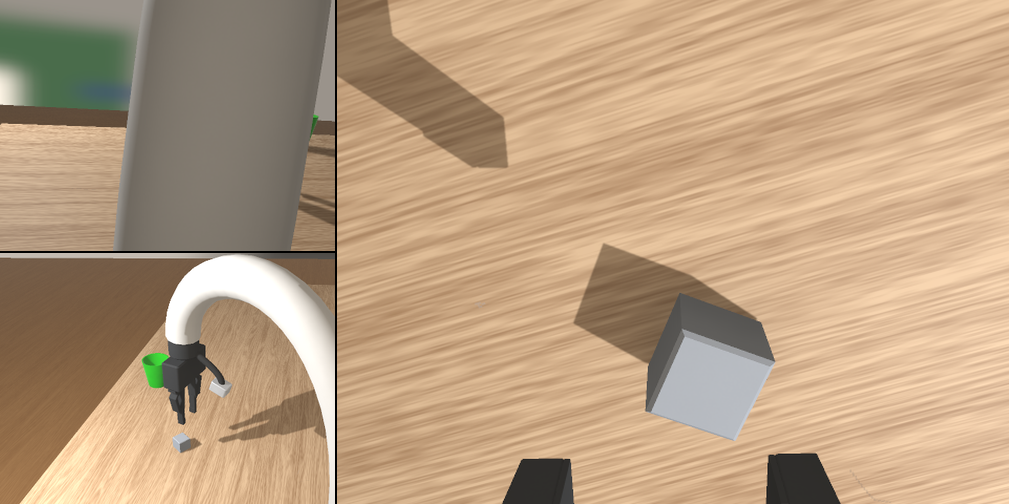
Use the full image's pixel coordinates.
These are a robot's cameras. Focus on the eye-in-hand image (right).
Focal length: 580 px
The cube at pixel (707, 368) is on the left or the right of the end effector? Answer: From what I can see, right.
What's the approach-axis offset to the cube at pixel (707, 368) from the fingertips (inches)? No need to be exact. Answer: 2in more.
